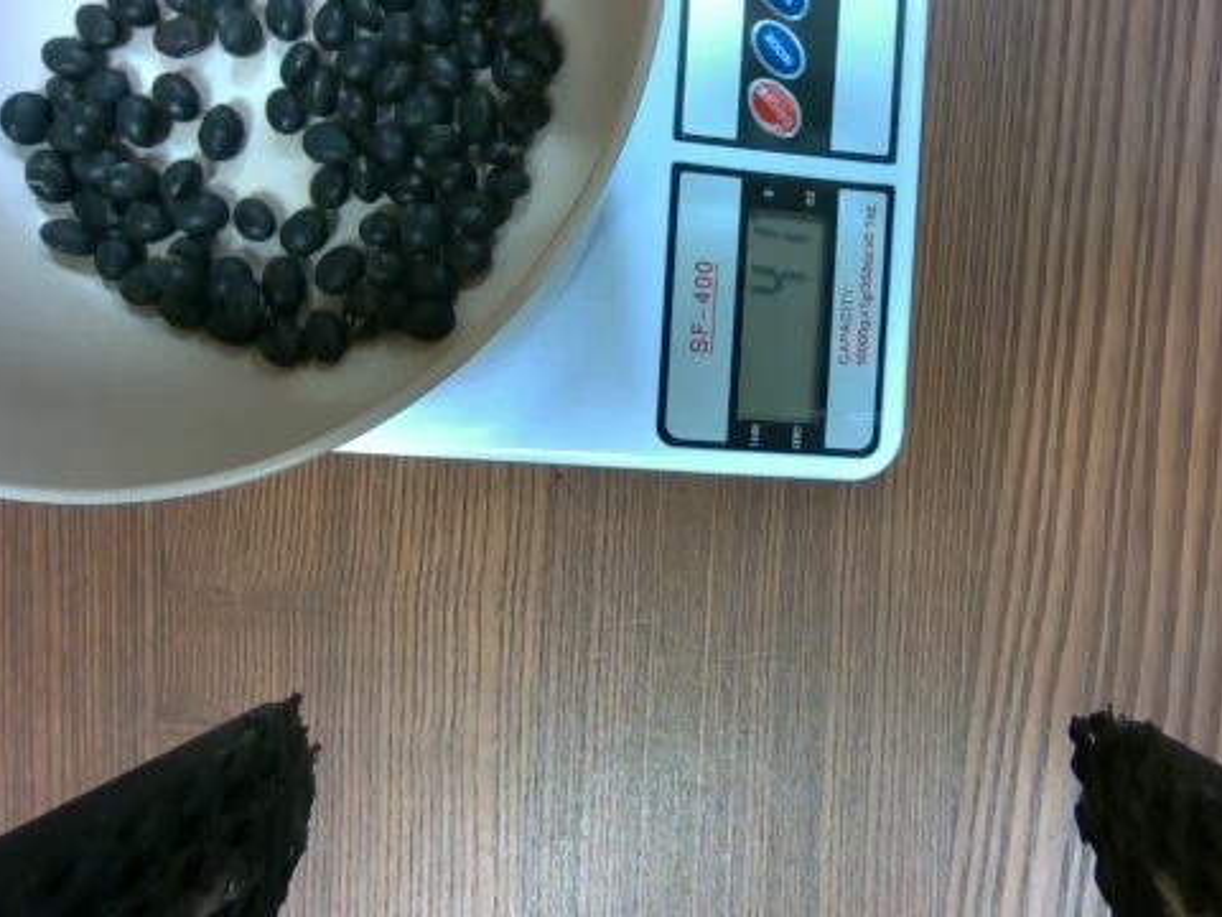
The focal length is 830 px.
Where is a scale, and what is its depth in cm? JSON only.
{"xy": [703, 357], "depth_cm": 20.0}
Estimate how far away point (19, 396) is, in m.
0.15
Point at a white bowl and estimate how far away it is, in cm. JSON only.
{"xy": [70, 406], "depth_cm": 15.0}
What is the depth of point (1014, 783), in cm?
22.6
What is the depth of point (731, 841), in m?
0.23
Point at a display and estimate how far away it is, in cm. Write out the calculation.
Location: (777, 398)
Endpoints: (779, 422), (785, 213)
Size in the image = sqrt((785 - 779)**2 + (422 - 213)**2) = 209 px
True size ~ 5.1 cm
Distance from the camera = focal length * true size / size in the image = 830 * 5.1 / 209 = 20.3 cm
